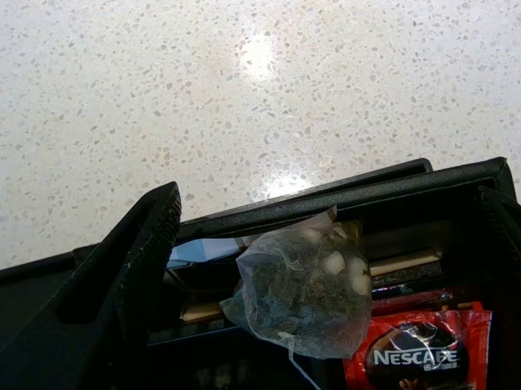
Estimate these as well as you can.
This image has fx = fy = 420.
Operator: Is the tea bag small enough across to fit a 0.85 inches opening? Reply YES or NO.
Robot: NO.
Operator: please estimate depth for the tea bag
Robot: Approx. 5.2 inches.
Operator: How long would a straight line from the tea bag to the black organizer box be?
Robot: Approx. 2.7 inches.
